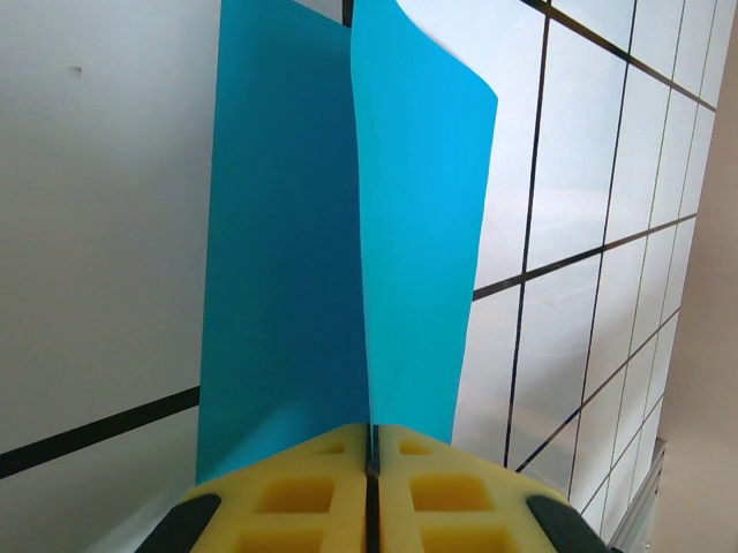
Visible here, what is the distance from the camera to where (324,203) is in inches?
4.05

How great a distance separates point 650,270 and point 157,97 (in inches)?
15.12

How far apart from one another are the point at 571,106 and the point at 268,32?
153 millimetres

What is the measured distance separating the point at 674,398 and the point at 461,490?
614 millimetres

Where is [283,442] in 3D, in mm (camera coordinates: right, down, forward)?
(-20, 38, 106)

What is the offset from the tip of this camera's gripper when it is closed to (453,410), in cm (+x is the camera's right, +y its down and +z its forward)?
(3.0, 1.3, 7.0)

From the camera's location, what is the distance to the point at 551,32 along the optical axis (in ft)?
0.554

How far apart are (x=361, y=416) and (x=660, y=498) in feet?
2.160

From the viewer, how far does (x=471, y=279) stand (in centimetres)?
15.5

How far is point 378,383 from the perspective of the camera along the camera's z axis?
12.6cm

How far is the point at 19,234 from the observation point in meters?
0.065

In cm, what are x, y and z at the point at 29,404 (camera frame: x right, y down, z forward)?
(-5.2, 1.9, 6.9)

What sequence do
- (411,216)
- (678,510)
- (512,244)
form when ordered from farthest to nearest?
(678,510), (512,244), (411,216)

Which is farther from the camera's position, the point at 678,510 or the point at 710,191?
the point at 678,510

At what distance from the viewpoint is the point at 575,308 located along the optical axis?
24.2 centimetres

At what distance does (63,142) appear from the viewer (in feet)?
0.219

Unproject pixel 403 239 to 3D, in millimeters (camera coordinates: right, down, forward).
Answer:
(10, -11, 124)

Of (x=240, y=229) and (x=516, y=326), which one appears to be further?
(x=516, y=326)

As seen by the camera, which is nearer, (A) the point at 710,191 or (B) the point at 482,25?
(B) the point at 482,25

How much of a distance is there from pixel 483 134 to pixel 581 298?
141 millimetres

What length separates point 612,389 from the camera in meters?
0.335

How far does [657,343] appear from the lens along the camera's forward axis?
43.3cm

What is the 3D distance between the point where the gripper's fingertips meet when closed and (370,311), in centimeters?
3.6

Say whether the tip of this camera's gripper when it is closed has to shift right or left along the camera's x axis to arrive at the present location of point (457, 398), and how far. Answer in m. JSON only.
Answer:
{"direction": "right", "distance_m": 0.031}

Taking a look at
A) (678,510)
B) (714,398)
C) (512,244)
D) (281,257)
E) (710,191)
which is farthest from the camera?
(678,510)

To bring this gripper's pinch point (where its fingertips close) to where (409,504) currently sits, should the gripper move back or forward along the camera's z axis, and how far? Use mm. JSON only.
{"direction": "back", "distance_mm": 32}
